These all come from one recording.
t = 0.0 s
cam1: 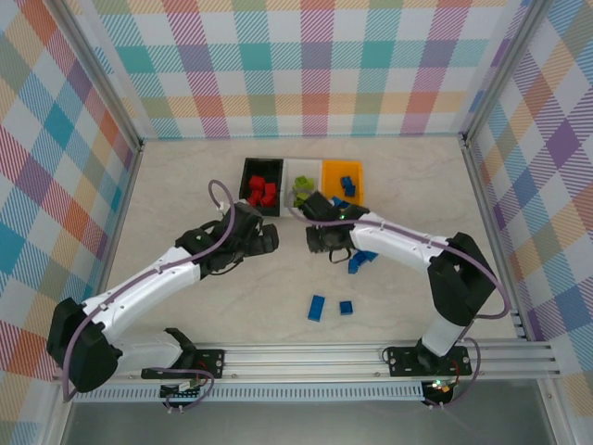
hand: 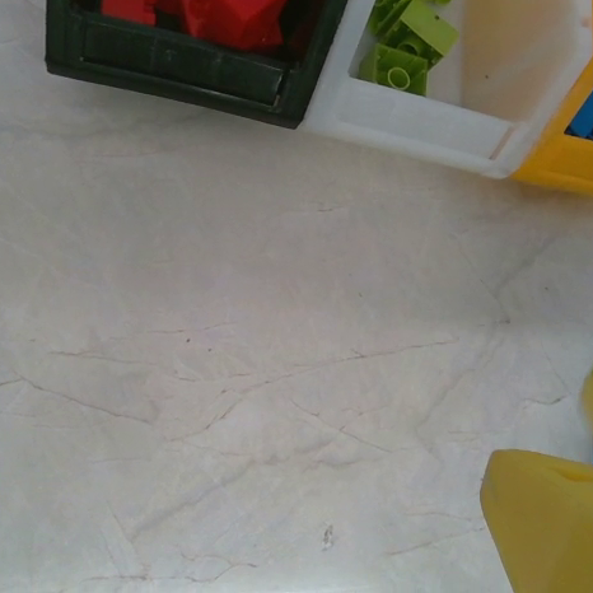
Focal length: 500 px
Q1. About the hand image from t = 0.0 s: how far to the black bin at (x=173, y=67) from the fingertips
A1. 188 millimetres

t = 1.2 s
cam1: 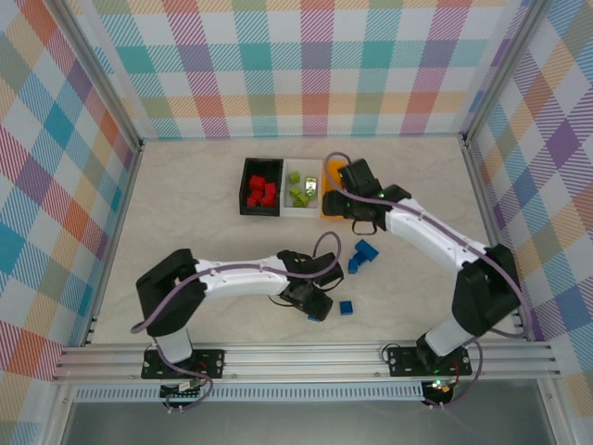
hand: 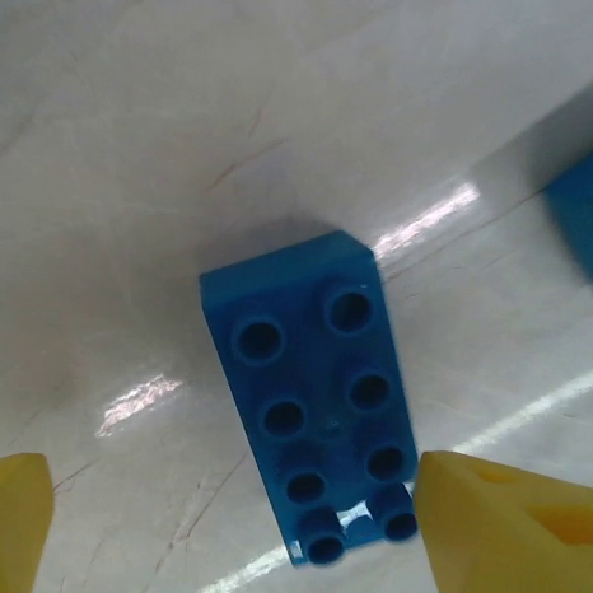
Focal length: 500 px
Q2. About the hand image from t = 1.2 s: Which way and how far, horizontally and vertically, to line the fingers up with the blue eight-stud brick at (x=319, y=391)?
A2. 16 millimetres to the right / 16 millimetres up

